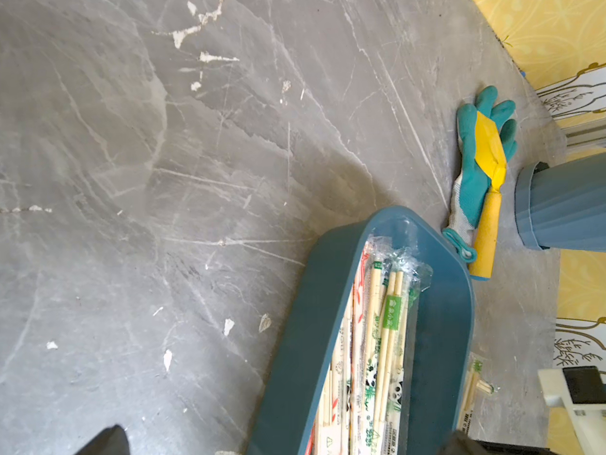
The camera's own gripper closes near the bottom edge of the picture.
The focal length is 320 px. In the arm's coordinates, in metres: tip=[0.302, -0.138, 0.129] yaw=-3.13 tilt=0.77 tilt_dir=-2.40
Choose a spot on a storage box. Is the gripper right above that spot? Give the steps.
Storage box: pixel (286, 384)
Where the gripper would land: (156, 359)
Gap right in the picture ~ 0.074 m
Gap up in the picture ~ -0.021 m
Picture right, in the arm's axes = (cos(yaw), sin(yaw)) = (cos(-3.13), sin(-3.13)) = (-1.000, -0.012)
Picture up, in the arm's axes = (-sin(yaw), cos(yaw)) = (0.012, -1.000)
Move = gap right * picture right + gap up * picture up = 0.074 * (-1.000, -0.012) + (-0.021) * (0.012, -1.000) = (-0.074, 0.020) m
Goal = tip + move = (0.302, -0.138) + (-0.074, 0.020) = (0.228, -0.118) m
Distance to move = sqrt((-0.074)**2 + 0.020**2) = 0.077 m
Lined up (within 0.02 m)? 0.077 >= 0.02, so no
